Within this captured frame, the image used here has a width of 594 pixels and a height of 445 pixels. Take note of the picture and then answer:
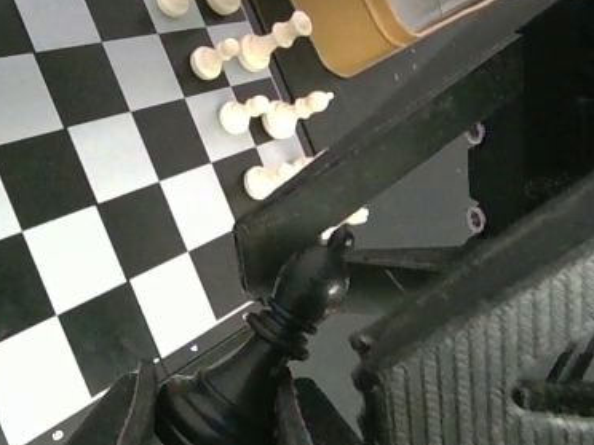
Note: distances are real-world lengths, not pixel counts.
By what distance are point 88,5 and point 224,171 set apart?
9.3 centimetres

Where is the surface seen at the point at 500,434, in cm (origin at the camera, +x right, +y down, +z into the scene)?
(1.9, 2.0, 6.4)

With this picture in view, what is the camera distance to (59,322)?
0.690ft

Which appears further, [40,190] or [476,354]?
[40,190]

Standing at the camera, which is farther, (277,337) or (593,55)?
(593,55)

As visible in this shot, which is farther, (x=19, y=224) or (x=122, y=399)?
(x=19, y=224)

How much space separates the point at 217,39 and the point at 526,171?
20.4 centimetres

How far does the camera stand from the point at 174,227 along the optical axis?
25.6 centimetres

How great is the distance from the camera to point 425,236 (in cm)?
41.9

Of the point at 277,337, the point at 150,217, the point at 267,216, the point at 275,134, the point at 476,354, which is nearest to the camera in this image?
the point at 476,354

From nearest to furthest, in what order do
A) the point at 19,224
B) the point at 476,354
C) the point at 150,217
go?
the point at 476,354 < the point at 19,224 < the point at 150,217

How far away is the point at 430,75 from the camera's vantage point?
4.85 inches

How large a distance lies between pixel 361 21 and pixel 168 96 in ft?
0.467

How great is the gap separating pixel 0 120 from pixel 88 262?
0.060 meters

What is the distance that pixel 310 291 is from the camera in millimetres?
89

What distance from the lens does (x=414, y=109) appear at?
0.117 metres

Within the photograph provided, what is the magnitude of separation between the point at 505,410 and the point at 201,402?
37 millimetres

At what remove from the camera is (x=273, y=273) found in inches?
4.53

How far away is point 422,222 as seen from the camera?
0.420 metres

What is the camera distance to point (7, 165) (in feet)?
0.682

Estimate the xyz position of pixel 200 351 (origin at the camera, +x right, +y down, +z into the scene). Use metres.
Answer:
(-0.039, 0.052, 0.252)

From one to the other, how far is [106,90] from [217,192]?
2.63 inches

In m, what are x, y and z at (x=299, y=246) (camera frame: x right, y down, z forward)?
(0.000, 0.004, 0.116)
